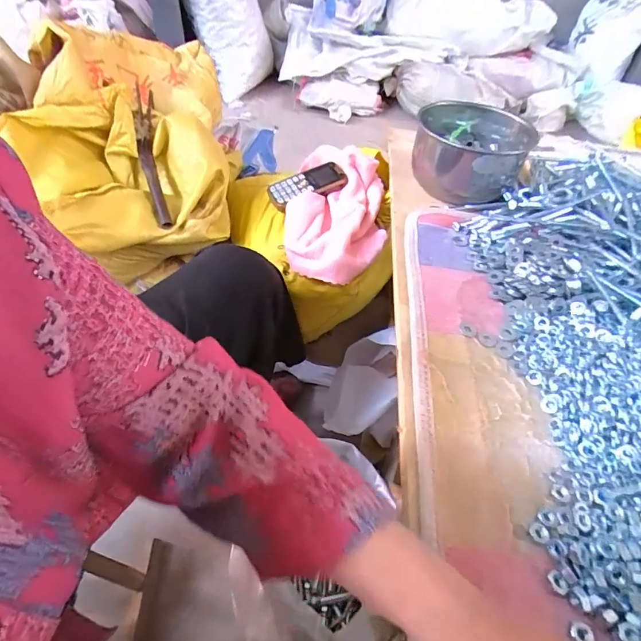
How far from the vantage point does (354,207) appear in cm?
61.9

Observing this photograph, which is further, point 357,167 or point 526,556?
point 357,167

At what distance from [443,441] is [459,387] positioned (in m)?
0.060

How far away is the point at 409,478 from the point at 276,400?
5.04 inches

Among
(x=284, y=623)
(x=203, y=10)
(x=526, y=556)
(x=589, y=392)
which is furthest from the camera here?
(x=203, y=10)

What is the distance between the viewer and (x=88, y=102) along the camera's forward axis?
0.588m

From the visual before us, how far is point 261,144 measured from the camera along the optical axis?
0.935 meters

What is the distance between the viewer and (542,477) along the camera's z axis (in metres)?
0.330

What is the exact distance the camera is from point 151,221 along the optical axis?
0.573 m

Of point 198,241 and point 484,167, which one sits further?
point 198,241

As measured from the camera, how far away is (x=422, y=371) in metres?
0.388

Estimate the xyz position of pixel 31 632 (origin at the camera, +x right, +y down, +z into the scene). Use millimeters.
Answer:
(-166, 179, 233)

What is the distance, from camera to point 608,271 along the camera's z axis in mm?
492

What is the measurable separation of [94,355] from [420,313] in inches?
12.27

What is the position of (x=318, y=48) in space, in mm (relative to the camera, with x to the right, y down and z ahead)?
(-8, -1097, 1637)

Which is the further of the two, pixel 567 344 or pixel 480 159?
pixel 480 159

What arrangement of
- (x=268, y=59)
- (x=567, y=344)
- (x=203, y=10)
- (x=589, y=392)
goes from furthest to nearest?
(x=268, y=59) → (x=203, y=10) → (x=567, y=344) → (x=589, y=392)

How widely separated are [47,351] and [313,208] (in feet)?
1.633

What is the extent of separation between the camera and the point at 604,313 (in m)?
0.433

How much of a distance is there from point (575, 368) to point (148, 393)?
1.240 feet

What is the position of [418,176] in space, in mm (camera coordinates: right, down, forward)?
(151, -222, 627)

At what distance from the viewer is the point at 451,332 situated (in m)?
0.423

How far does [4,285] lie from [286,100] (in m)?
2.015
